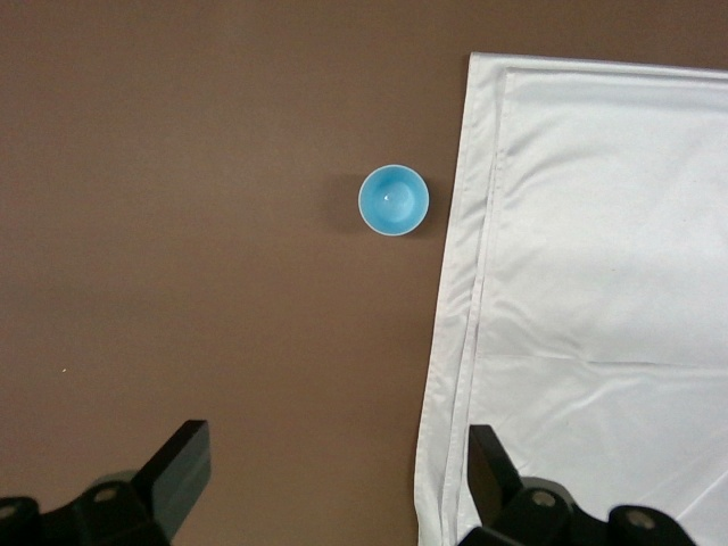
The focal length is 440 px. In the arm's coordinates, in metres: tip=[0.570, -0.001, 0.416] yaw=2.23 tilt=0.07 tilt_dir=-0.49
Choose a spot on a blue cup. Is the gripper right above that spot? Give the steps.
Blue cup: at (393, 193)
Where the gripper would land: (381, 287)
Gap right in the image ≈ 0.016 m
Gap up in the image ≈ 0.120 m
Image right, in the arm's axes = (cos(yaw), sin(yaw)) = (cos(2.23), sin(2.23)) = (-0.612, 0.790)
Image up, in the arm's axes = (-sin(yaw), cos(yaw)) = (-0.790, -0.612)
Move = gap right × image right + gap up × image up = 0.016 × (-0.612, 0.790) + 0.120 × (-0.790, -0.612) = (-0.105, -0.061) m
Target = tip + move = (0.570, -0.001) + (-0.105, -0.061) = (0.465, -0.062) m
Length of the move = √((-0.105)² + (-0.061)²) = 0.121 m
Lined up (within 0.02 m)? 0.121 ≥ 0.02, so no
